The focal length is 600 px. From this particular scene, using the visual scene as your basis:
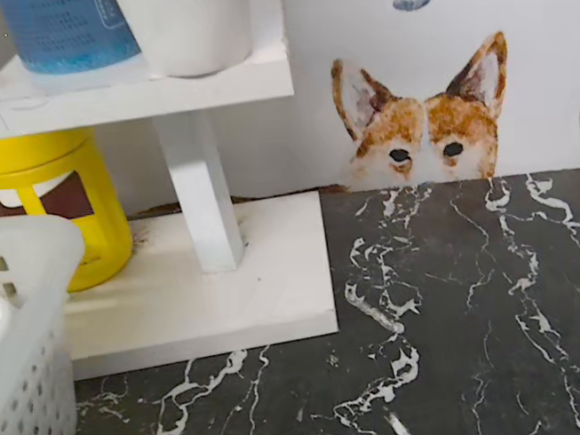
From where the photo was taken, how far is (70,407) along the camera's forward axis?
0.34 m

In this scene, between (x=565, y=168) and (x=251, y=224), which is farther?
(x=565, y=168)

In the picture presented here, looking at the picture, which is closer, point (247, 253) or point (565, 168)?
point (247, 253)

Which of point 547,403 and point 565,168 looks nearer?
point 547,403

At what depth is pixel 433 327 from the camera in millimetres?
367

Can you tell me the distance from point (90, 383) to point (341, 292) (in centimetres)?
16.5

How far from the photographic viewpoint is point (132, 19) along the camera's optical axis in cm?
29.4

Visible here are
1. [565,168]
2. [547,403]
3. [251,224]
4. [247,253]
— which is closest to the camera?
[547,403]

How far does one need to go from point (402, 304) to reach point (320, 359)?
2.69 inches

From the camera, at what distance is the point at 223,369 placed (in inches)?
14.70

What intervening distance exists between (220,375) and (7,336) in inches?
5.39

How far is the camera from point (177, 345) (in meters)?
0.38

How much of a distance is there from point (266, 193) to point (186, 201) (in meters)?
0.17

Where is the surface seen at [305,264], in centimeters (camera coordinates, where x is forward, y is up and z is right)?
(42.1, -3.2, 1.3)

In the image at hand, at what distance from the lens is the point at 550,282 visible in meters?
0.38

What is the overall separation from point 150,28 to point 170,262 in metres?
0.19

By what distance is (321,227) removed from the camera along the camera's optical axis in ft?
1.49

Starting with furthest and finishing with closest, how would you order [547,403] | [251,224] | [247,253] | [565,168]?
[565,168], [251,224], [247,253], [547,403]

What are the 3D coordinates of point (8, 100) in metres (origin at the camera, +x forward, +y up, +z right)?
(0.316, 0.048, -0.126)

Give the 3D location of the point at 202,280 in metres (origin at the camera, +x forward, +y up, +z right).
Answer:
(0.427, -0.042, -0.056)

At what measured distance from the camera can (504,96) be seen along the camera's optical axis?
50.1cm

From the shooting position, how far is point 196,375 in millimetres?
374

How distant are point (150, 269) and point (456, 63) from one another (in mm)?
285
